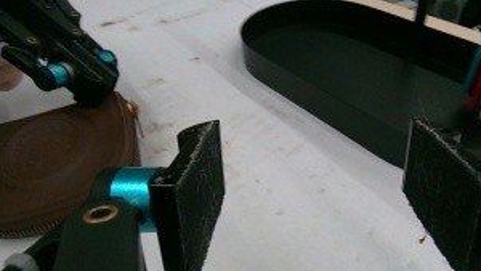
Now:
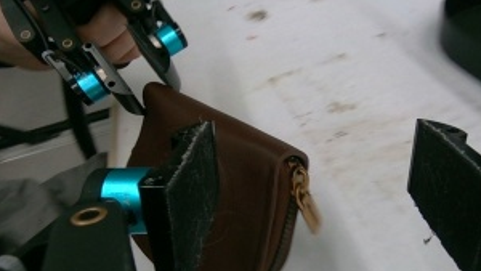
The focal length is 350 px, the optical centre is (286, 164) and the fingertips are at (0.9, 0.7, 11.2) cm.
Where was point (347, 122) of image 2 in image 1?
[165, 139]
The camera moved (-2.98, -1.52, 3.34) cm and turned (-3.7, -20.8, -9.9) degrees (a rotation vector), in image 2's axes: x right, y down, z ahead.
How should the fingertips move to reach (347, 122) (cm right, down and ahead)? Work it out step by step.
Match in image 1: (165, 139)
Lens distortion: small
Without the rotation = (165, 139) rotated by (3.7, 20.8, 9.9) degrees = (303, 109)
Shift in x = 303 - 347 = -44 px
Pixels from centre = 303 - 286 = 17 px
Depth = (focal length * move right - pixels from centre * move ahead) / shift = (350 * (-2.98) - 17 * 3.34) / (-44) = (-1043 - 56.78) / (-44) = -1099.78 / (-44) = 25.0 cm
Right of the camera = (x - centre x) * depth / focal length = (347 - 286) * 25.0 / 350 = 4.4 cm
Down from the camera = (y - centre y) * depth / focal length = (122 - 164) * 25.0 / 350 = -3.0 cm
Offset = (right, down, depth) - fingertips = (4.4, -3.0, 25.0) - (0.9, 0.7, 11.2) = (3.5, -3.7, 13.8) cm
Would closing now pinch that exact spot? no
